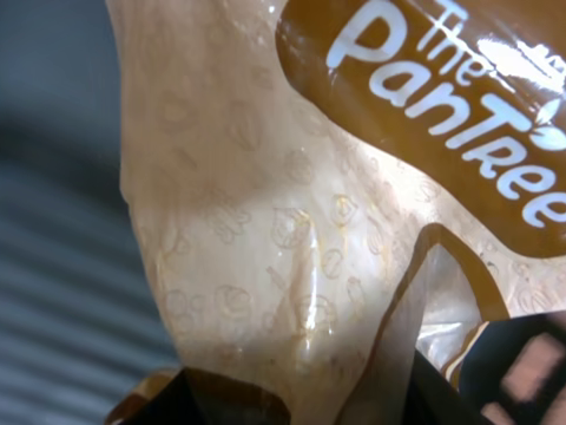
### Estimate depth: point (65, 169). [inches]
6.4 in

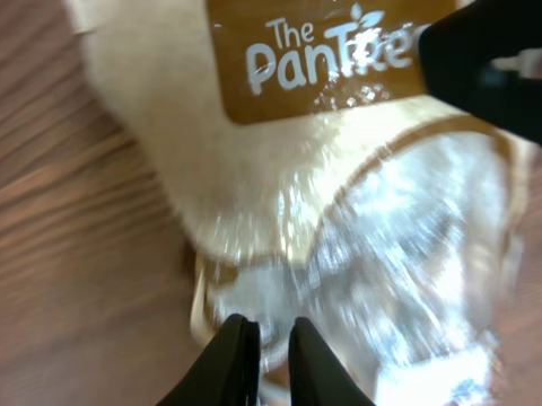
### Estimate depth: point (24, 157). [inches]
5.5 in

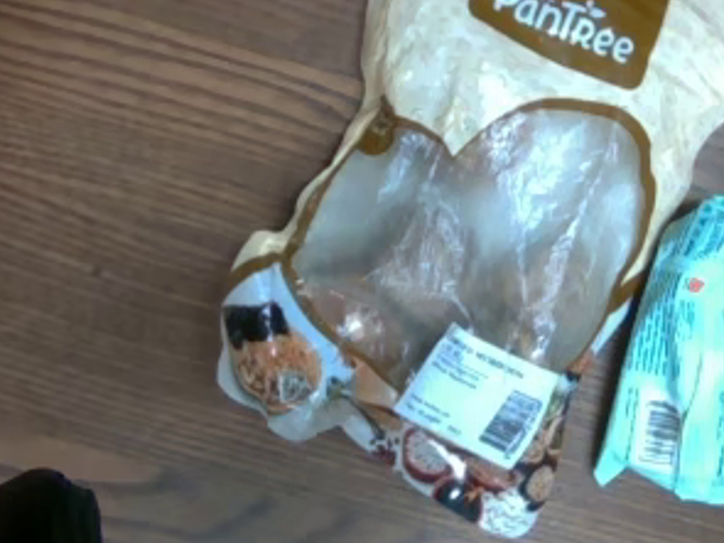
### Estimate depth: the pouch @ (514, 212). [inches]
10.8 in

